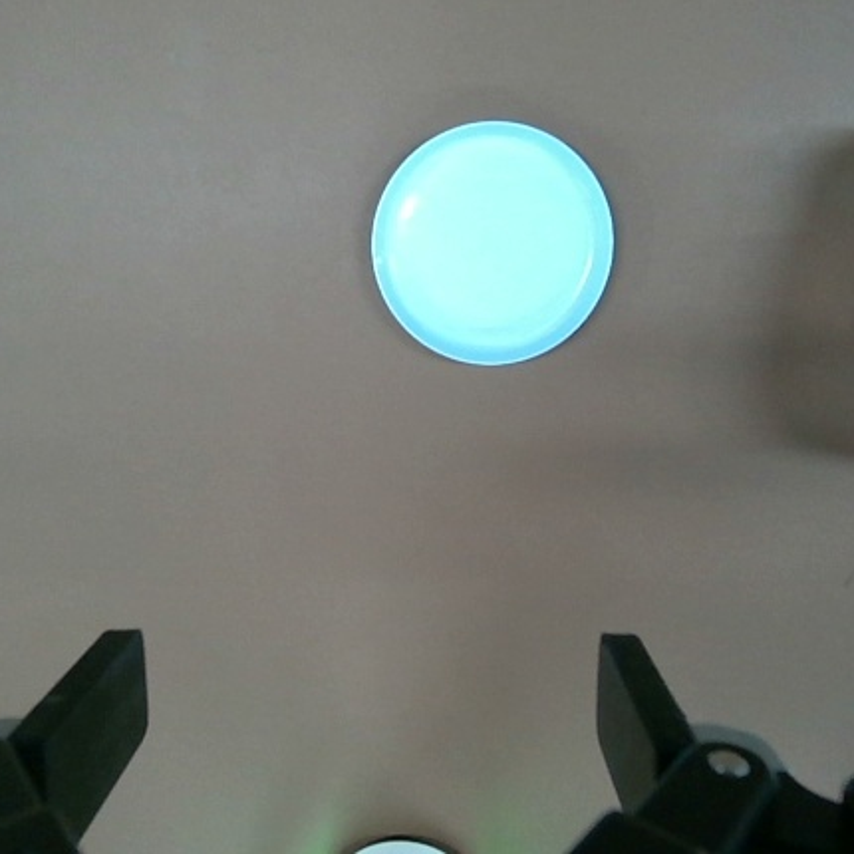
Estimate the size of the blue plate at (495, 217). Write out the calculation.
Physical size: about 18.5 cm
Opposite edges: (492, 122), (492, 364)
Size in pixels = 364 - 122 = 242 px
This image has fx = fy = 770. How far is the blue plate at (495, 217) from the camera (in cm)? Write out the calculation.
Distance from the camera = focal length * physical size / size in pixels = 770 * 18.5 / 242 = 58.9 cm
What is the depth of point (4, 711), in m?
0.714
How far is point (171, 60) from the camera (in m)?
0.599
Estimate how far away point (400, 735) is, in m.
0.694
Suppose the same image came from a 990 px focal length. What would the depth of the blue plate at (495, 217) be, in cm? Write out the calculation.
Distance from the camera = focal length * physical size / size in pixels = 990 * 18.5 / 242 = 75.7 cm
